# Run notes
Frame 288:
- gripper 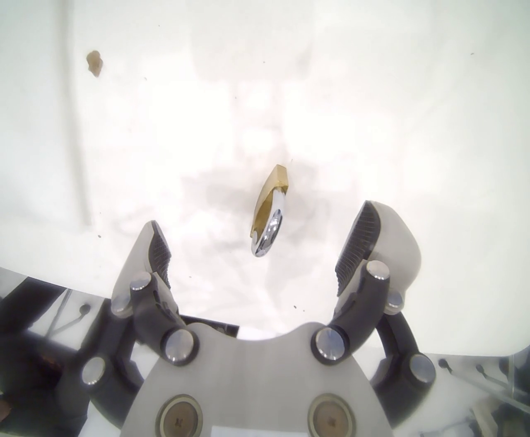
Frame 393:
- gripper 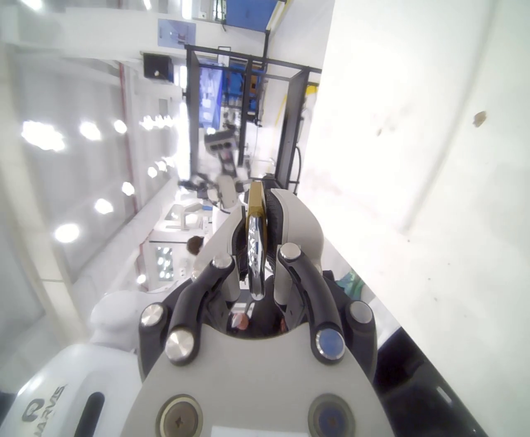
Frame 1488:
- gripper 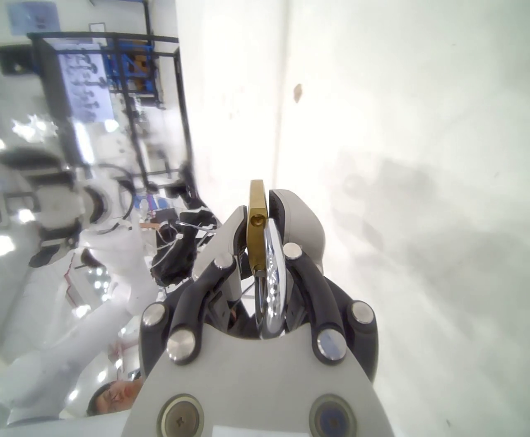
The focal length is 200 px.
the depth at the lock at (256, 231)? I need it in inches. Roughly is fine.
4 inches
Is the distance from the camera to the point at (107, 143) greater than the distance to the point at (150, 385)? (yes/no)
Yes
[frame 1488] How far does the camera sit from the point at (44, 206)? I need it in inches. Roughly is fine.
9 inches
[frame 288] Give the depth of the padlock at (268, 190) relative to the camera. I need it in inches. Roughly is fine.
5 inches
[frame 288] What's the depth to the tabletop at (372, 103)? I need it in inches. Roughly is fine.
5 inches
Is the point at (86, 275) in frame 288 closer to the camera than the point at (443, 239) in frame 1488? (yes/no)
No
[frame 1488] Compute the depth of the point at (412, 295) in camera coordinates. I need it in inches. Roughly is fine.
5 inches
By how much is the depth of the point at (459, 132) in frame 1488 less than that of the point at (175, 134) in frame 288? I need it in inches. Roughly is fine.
2 inches
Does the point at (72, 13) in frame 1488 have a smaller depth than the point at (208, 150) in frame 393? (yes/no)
No
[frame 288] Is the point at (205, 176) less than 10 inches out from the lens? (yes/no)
Yes
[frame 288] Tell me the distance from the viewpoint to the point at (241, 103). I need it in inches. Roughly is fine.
5 inches
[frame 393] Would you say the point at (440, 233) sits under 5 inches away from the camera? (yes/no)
No
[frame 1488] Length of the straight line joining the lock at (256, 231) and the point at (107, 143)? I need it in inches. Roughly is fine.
163 inches
